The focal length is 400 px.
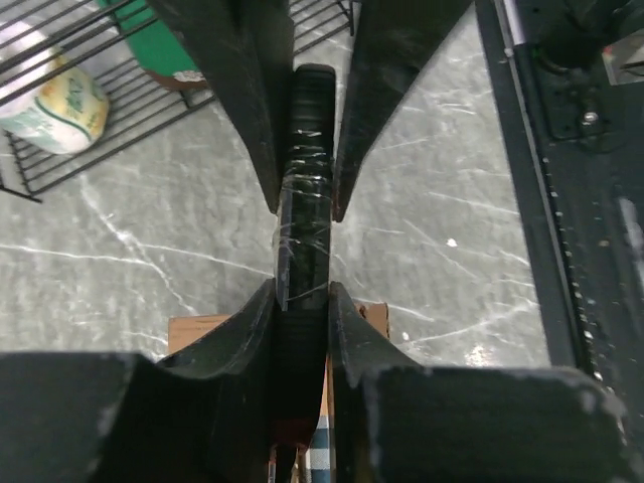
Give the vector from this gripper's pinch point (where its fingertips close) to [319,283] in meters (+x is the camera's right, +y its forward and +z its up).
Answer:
(0.006, -0.024, 0.005)

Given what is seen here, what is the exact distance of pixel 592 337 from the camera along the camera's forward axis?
1.239 ft

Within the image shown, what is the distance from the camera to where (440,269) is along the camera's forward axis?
0.405 metres

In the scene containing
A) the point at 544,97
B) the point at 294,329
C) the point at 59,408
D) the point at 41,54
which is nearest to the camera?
the point at 59,408

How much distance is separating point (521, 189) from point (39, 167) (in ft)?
1.832

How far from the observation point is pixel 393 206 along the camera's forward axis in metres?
0.421

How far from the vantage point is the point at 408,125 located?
434mm

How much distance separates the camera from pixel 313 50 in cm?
46.2

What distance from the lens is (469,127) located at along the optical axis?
42.6 cm

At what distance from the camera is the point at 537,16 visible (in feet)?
1.409

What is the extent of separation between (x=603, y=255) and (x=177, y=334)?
407 millimetres

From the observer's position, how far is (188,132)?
0.463m

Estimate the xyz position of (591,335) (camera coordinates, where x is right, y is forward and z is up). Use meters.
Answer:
(0.262, 0.378, -0.089)

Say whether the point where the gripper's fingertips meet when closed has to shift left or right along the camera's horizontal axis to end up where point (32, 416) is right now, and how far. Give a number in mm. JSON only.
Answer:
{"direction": "left", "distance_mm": 17}

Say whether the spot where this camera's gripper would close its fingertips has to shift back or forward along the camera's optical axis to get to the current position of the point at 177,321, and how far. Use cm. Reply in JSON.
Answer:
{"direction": "forward", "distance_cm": 16.6}

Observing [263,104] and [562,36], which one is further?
[562,36]

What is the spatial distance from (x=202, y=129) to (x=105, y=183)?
0.437 ft

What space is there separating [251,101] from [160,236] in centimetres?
37.7

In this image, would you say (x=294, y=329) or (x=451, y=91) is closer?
(x=294, y=329)

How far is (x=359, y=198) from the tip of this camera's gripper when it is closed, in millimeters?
289

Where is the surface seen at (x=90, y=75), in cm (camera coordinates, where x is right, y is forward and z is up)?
(-25.9, 43.7, 18.9)

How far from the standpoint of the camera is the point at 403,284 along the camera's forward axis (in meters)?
0.407

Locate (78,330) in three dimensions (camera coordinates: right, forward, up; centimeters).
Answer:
(-27.1, 43.7, -9.7)

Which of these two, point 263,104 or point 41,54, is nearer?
point 263,104

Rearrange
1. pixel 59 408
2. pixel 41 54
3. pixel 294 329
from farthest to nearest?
pixel 41 54
pixel 294 329
pixel 59 408

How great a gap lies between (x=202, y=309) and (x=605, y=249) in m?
0.418

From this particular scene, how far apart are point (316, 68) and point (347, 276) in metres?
0.291
